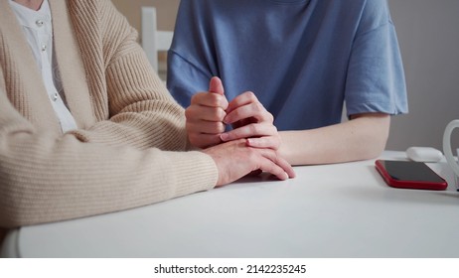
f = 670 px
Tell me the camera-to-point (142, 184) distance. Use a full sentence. From the lens, point (142, 184) is about 84.6 centimeters away.
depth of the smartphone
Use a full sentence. Seen from the camera, the smartphone lies at a depth of 100.8 centimeters.
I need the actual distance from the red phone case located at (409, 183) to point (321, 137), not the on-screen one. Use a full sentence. The distance from the red phone case located at (409, 183) to point (321, 137) is 18.7 centimeters.
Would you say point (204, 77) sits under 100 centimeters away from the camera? no
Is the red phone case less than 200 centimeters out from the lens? yes
